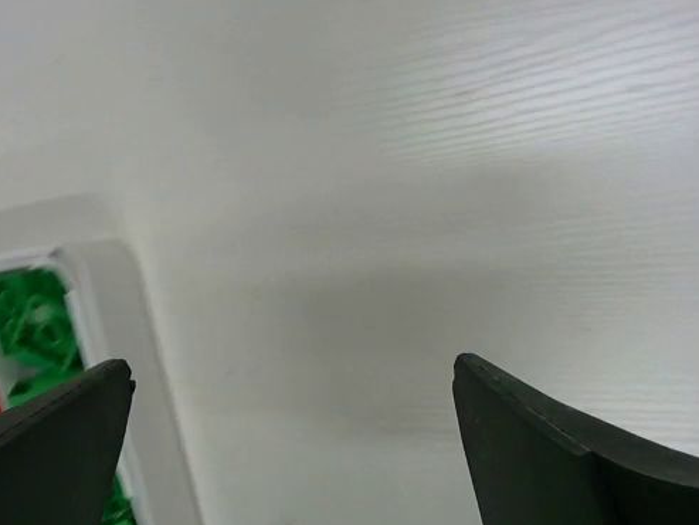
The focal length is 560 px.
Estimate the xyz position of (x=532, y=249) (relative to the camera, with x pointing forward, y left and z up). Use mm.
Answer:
(260, -82, 6)

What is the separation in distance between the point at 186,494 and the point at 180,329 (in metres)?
0.103

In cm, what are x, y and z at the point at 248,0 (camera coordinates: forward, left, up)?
(27.2, 4.8, 12.5)

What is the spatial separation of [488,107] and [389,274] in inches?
3.47

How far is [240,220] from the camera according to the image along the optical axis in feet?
0.964

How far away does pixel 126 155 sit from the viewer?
0.996 ft

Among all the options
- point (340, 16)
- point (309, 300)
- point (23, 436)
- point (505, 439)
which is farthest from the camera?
point (309, 300)

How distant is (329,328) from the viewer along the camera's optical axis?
0.292 meters

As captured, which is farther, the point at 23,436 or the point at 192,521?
the point at 192,521

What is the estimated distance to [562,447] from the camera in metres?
0.085

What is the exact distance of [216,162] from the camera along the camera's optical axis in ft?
0.955

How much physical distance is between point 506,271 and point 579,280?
31mm

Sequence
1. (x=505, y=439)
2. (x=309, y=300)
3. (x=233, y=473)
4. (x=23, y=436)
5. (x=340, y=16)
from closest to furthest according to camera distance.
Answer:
(x=23, y=436) → (x=505, y=439) → (x=340, y=16) → (x=309, y=300) → (x=233, y=473)

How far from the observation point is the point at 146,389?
1.008 feet

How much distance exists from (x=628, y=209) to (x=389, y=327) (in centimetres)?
11.9

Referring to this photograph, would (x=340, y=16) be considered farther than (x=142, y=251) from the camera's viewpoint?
No

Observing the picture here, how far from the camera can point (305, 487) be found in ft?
1.028

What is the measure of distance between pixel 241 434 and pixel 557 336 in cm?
18.0

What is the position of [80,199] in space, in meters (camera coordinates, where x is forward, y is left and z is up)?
(0.316, 0.156, 0.037)

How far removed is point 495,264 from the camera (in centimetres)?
26.5

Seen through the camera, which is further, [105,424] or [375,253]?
[375,253]

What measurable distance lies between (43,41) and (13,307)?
0.490 ft

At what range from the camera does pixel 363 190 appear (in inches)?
10.81
